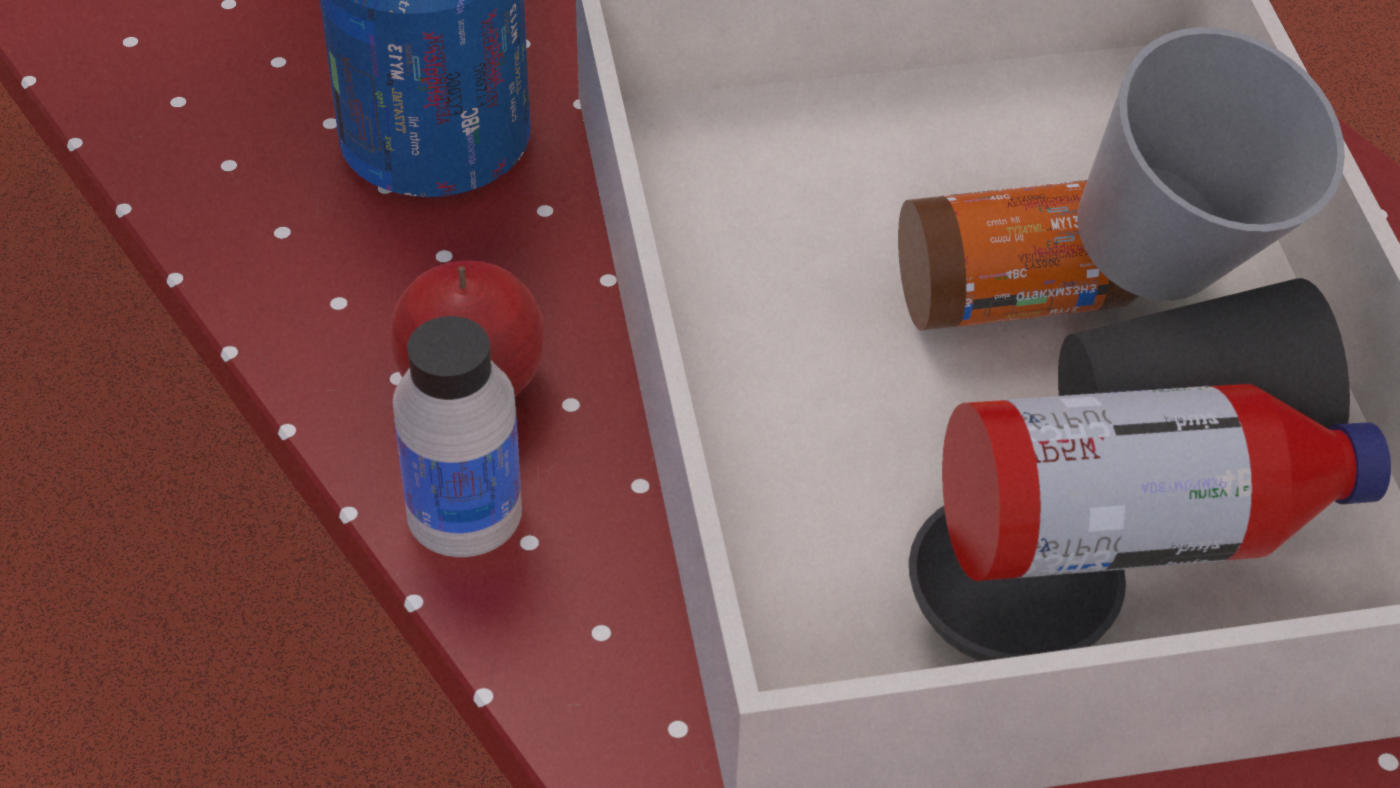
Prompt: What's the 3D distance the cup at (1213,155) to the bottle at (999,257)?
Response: around 9.8 cm

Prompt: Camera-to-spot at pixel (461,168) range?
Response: around 100.7 cm

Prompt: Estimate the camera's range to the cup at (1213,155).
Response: around 93.6 cm

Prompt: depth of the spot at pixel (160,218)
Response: around 101.2 cm

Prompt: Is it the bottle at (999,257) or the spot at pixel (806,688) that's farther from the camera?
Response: the bottle at (999,257)

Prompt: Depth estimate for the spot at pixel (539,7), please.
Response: around 111.5 cm

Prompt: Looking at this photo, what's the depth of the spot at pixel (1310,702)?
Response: around 81.3 cm

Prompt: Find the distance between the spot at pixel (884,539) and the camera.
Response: around 89.5 cm

